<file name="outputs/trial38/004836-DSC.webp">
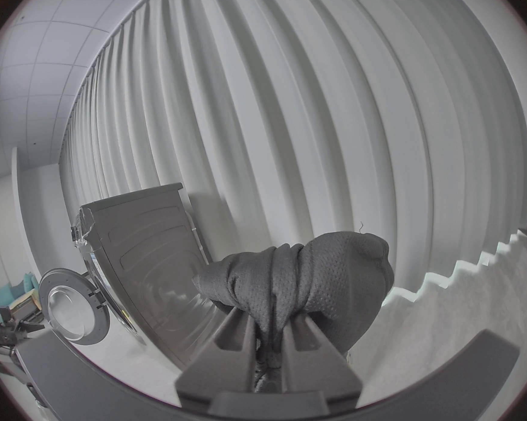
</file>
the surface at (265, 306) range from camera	2.6 inches.
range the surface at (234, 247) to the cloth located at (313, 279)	32.1 inches.
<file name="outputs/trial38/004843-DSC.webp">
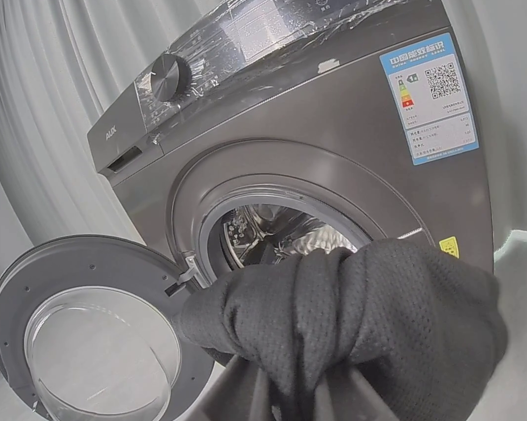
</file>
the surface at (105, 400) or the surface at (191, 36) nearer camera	The surface at (191, 36).
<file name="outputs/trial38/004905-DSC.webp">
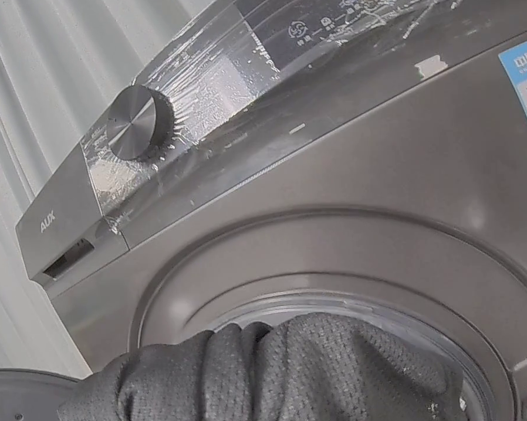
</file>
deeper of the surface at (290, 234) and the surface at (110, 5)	The surface at (110, 5).
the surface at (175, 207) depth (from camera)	9.4 inches.
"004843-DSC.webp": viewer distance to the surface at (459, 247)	9.5 inches.
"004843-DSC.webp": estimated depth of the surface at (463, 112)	7.1 inches.
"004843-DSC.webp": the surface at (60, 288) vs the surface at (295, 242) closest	The surface at (60, 288).
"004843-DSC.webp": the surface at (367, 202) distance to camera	10.9 inches.
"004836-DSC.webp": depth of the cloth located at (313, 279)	2.8 inches.
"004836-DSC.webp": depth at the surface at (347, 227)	24.2 inches.
